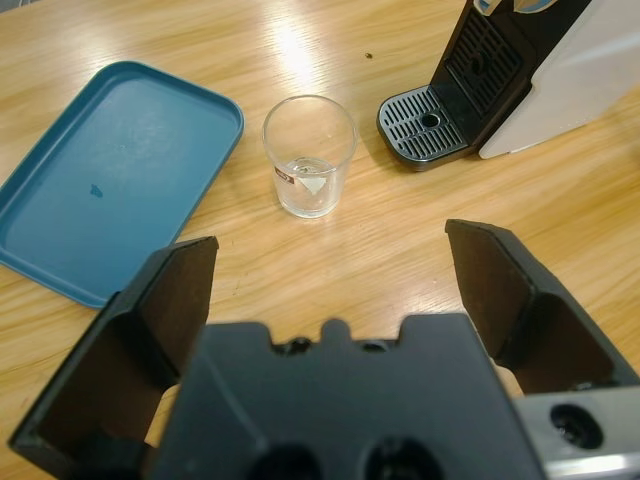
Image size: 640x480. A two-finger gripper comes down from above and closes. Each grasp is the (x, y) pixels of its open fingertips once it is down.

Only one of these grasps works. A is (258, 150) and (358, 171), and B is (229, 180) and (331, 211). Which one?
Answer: A

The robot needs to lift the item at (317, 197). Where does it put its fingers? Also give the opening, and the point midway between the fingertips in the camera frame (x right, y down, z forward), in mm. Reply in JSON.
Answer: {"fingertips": [[257, 149], [364, 157]], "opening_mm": 90, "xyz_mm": [-13, -89, 250]}

